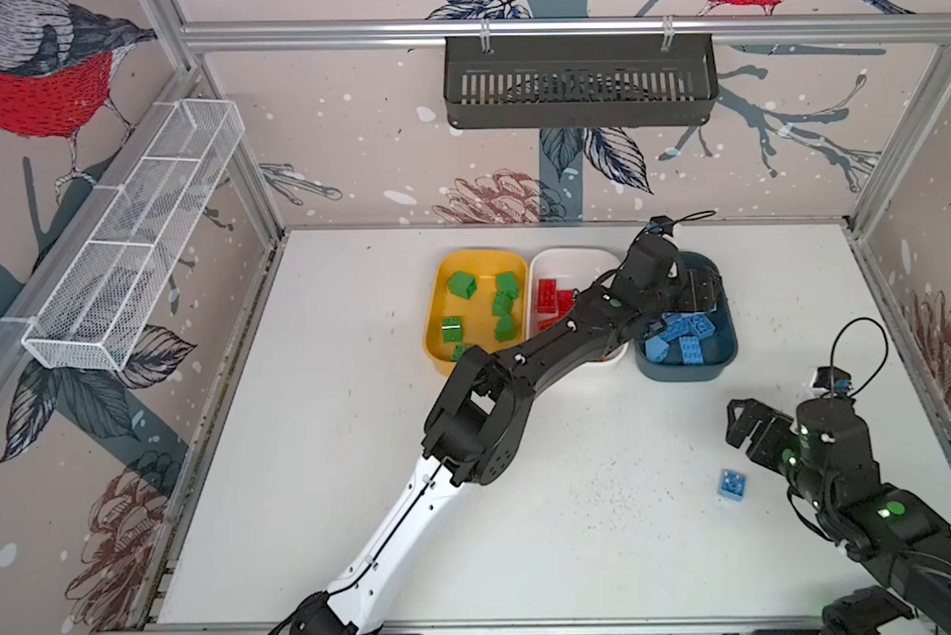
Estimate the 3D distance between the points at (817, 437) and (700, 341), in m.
0.406
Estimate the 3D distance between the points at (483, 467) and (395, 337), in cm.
48.0
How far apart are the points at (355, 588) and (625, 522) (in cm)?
38.1
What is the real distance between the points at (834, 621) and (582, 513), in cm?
33.0
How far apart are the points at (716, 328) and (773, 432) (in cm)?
31.8
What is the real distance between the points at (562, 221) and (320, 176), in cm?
48.8
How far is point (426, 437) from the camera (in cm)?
67.7
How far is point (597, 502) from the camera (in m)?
0.880
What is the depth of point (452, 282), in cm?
110.6
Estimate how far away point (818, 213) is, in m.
1.269
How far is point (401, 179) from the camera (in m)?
1.196
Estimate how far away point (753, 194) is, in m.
1.232
